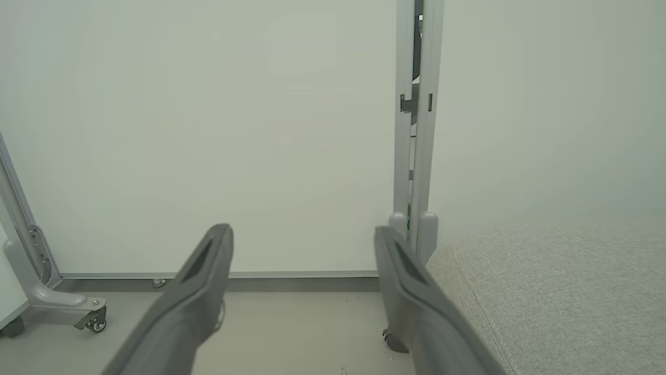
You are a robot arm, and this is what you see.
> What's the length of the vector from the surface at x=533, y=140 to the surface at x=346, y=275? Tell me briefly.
Roughly 50.3 cm.
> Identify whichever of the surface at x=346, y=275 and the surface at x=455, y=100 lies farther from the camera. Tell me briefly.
The surface at x=346, y=275 is further.
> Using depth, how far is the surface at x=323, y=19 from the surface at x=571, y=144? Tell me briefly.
55.7 cm
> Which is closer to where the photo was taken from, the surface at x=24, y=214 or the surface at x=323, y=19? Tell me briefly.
The surface at x=323, y=19, it seems.
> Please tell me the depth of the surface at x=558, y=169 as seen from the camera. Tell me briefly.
It's 79.6 cm away.
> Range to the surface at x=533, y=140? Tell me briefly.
Roughly 77.6 cm from the viewpoint.
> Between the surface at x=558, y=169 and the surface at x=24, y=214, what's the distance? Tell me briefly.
The distance is about 127.8 cm.
